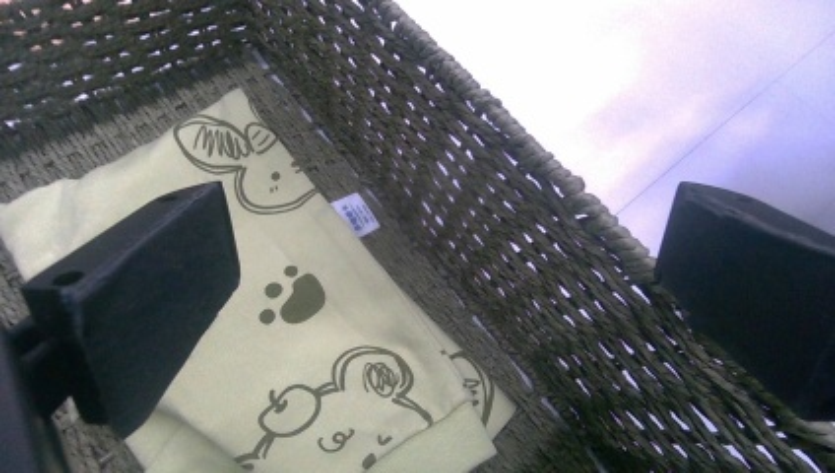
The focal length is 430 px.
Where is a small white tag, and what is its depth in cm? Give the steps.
Pixel: (367, 221)
Opposite edges: (344, 197), (368, 233)
Apparent size = √((368 − 344)² + (233 − 197)²) = 43 px
True size ≈ 2.5 cm
Distance from the camera = focal length × true size ÷ apparent size = 430 × 2.5 ÷ 43 = 25.0 cm
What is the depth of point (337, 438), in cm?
15.1
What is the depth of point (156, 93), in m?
0.259
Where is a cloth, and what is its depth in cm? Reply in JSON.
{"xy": [323, 383], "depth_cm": 16.7}
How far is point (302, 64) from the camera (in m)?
0.245
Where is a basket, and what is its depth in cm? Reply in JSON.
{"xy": [503, 247], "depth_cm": 17.4}
